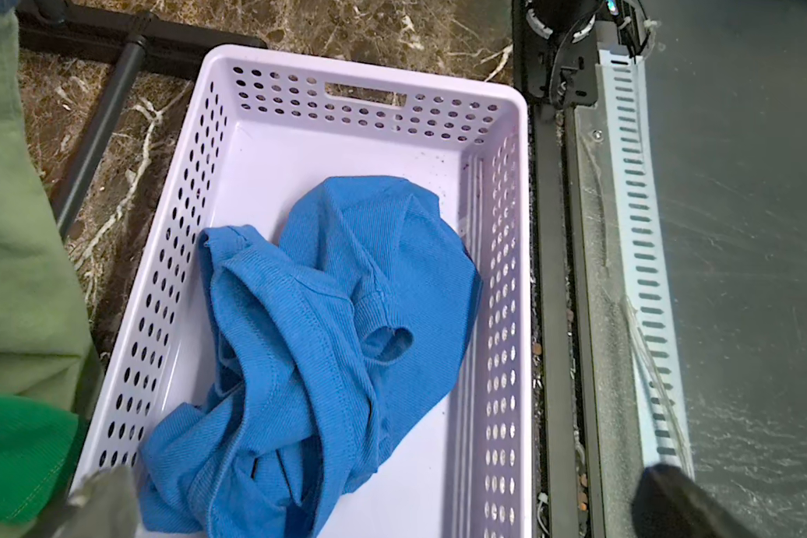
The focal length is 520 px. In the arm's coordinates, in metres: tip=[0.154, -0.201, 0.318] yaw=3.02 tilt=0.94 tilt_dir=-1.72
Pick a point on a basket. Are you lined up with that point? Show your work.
Basket: at (503, 306)
Going straight down, the gripper lands at: (361, 481)
Offset right in the picture ≈ 0.101 m
Offset up in the picture ≈ 0.106 m
Picture right, in the arm's axes = (cos(yaw), sin(yaw)) = (cos(3.02), sin(3.02)) = (-0.993, 0.121)
Picture up, in the arm's axes = (-sin(yaw), cos(yaw)) = (-0.121, -0.993)
Move = offset right × picture right + offset up × picture up = 0.101 × (-0.993, 0.121) + 0.106 × (-0.121, -0.993) = (-0.113, -0.093) m
New position = tip + move = (0.154, -0.201) + (-0.113, -0.093) = (0.041, -0.294) m
Distance to move = √((-0.113)² + (-0.093)²) = 0.146 m
Lined up (within 0.02 m)? 0.146 ≥ 0.02, so no
